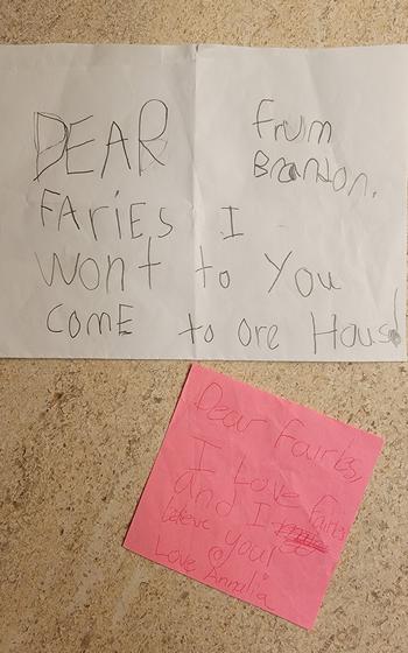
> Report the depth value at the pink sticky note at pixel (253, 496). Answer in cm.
About 34.8 cm
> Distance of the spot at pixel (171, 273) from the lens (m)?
About 0.348 m
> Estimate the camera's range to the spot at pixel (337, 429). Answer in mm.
About 348 mm
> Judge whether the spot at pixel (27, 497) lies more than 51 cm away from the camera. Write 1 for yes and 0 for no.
0
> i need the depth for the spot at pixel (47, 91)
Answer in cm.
About 35.0 cm
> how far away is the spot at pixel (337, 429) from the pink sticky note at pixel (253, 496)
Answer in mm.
About 40 mm
